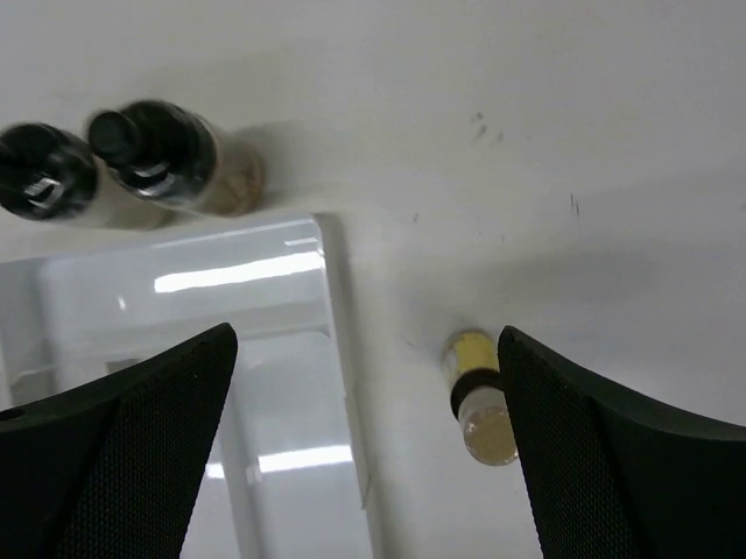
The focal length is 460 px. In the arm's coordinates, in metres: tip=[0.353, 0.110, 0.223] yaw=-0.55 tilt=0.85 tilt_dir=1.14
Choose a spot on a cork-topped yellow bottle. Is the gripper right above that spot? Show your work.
Cork-topped yellow bottle: pixel (470, 355)
Spot straight below the gripper: (413, 292)
Gap right in the image ~ 0.040 m
Gap up in the image ~ -0.034 m
Image right, in the arm's axes = (cos(yaw), sin(yaw)) = (cos(-0.55), sin(-0.55)) = (0.853, -0.523)
Image up, in the arm's axes = (-sin(yaw), cos(yaw)) = (0.523, 0.853)
Move = gap right * image right + gap up * image up = 0.040 * (0.853, -0.523) + (-0.034) * (0.523, 0.853) = (0.016, -0.050) m
New position = tip + move = (0.353, 0.110) + (0.016, -0.050) = (0.369, 0.060) m
Length of the move = sqrt(0.016**2 + (-0.050)**2) = 0.052 m
Lined up (within 0.02 m)? 0.052 >= 0.02, so no
